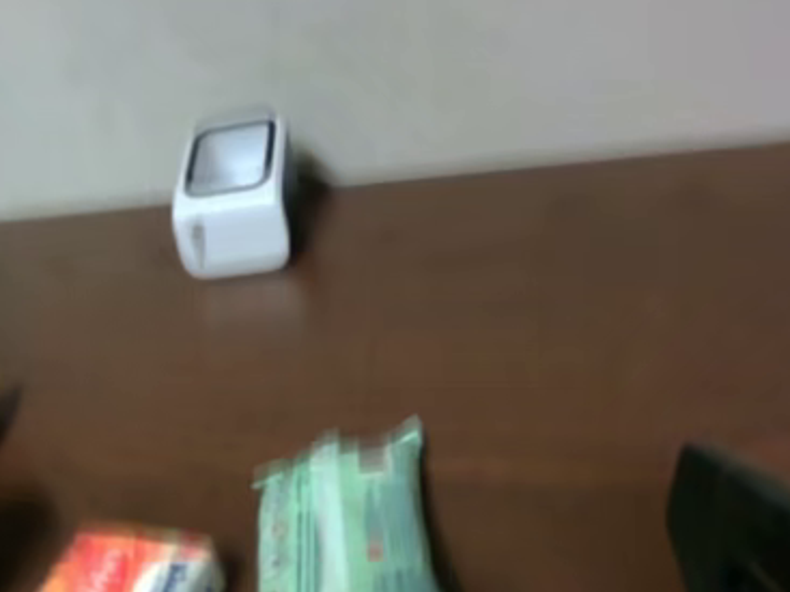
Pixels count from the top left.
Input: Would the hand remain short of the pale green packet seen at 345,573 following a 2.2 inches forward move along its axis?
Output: yes
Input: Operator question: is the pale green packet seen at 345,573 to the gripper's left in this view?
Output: no
